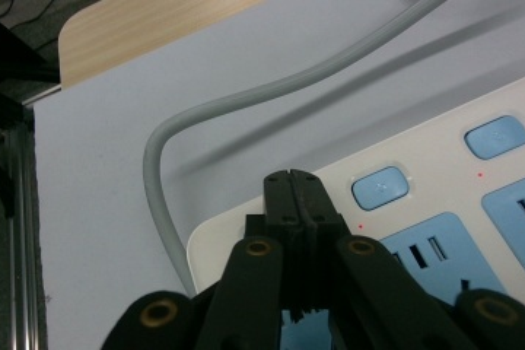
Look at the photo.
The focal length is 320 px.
Which direction, right or left, would a camera pan that heads toward the white power strip? Right
Is the white power strip closer to the right or left edge of the photo? Right
